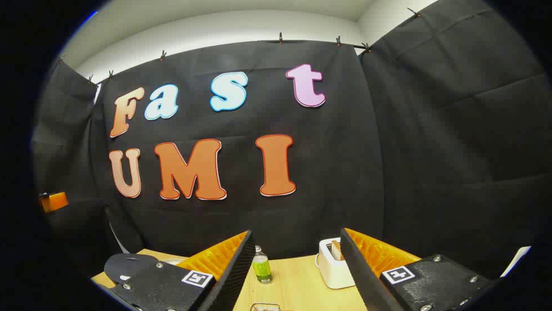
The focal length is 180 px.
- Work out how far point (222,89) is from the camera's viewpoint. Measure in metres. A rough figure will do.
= 0.80
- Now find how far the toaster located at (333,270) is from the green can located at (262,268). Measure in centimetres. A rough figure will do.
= 24
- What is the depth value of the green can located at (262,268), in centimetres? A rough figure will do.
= 50
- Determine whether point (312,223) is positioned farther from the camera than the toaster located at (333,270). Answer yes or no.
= Yes
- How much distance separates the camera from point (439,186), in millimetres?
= 474
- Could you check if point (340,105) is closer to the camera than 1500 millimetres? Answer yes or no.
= Yes
